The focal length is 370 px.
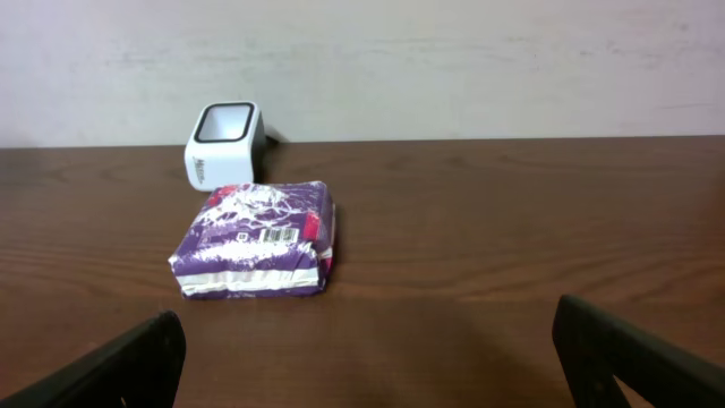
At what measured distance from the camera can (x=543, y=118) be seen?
578mm

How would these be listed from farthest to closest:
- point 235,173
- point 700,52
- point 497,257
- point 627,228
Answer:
point 700,52 → point 235,173 → point 627,228 → point 497,257

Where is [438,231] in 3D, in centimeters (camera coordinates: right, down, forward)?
(8.6, 3.2, 39.8)

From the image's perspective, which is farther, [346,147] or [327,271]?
[346,147]

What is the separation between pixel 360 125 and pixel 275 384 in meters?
0.434

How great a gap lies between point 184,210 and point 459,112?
1.396 ft

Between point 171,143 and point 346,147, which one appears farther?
point 171,143

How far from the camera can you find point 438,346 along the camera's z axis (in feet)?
0.913

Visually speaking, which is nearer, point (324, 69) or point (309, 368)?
point (309, 368)

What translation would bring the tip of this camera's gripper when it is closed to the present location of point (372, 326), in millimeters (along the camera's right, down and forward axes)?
(11, 66, 202)

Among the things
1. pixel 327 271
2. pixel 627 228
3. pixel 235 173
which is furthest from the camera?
pixel 235 173

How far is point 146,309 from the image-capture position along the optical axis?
1.060 ft

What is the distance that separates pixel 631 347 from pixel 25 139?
2.931ft

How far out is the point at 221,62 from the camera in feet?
1.852

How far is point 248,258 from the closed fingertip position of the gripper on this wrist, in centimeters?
22.4

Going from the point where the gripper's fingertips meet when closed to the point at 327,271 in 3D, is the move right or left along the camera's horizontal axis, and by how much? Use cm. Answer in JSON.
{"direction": "left", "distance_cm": 2.8}

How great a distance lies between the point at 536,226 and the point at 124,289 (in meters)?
0.424

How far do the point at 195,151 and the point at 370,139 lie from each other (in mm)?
275

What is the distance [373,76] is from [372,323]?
1.285 ft

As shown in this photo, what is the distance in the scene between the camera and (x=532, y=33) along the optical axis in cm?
51.5

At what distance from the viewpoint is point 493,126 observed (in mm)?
589

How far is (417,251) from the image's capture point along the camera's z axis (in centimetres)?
37.4

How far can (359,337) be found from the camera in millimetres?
289

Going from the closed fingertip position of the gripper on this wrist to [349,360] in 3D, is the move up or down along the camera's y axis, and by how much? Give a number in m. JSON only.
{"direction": "down", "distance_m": 0.083}

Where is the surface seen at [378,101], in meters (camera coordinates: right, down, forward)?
(0.031, -0.160, 0.581)

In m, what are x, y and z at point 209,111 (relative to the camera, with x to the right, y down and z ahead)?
(-0.213, -0.129, 0.520)

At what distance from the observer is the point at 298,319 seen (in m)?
0.308
